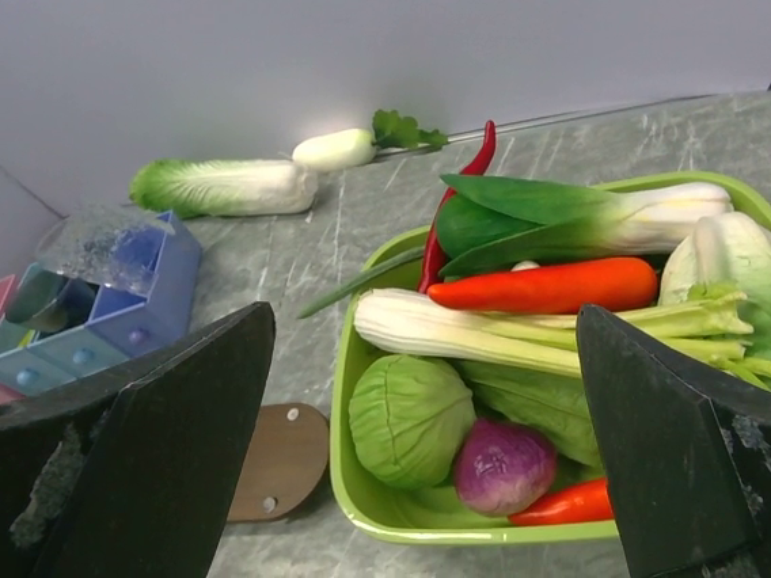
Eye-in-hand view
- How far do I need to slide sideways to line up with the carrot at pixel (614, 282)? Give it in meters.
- right 0.13 m
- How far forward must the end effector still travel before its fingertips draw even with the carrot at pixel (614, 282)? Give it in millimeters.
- approximately 155 mm
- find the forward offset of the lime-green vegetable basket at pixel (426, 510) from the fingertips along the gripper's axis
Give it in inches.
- approximately 1 in
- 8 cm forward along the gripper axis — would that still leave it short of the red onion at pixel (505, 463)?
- no
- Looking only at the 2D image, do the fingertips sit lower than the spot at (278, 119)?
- yes
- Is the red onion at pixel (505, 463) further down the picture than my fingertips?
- yes
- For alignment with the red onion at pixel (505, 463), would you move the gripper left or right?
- right
